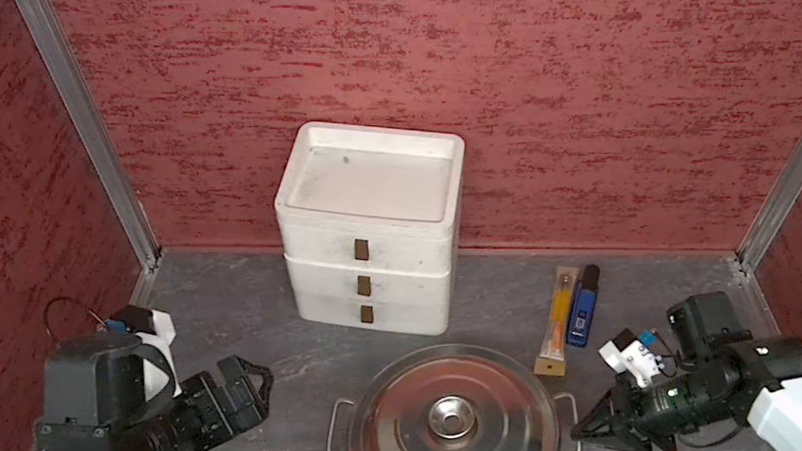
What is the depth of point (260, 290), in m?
1.171
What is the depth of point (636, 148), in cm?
108.7
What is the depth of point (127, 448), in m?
0.474
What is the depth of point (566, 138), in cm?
107.2
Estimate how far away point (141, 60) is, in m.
0.963
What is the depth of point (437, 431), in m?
0.765
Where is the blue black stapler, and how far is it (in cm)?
(584, 309), 108.6 cm
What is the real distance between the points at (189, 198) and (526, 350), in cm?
67.8
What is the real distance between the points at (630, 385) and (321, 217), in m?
0.500
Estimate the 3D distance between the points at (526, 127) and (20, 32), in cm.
75.9
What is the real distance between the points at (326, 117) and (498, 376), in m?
0.528
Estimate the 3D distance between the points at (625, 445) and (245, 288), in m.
0.759
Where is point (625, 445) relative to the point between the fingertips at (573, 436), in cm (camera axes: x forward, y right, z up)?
-6.5, 4.1, 0.3
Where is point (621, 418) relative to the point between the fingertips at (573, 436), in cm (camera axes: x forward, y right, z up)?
-9.2, 2.9, 3.8
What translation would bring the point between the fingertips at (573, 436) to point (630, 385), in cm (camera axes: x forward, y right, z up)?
-6.7, 4.6, 7.0
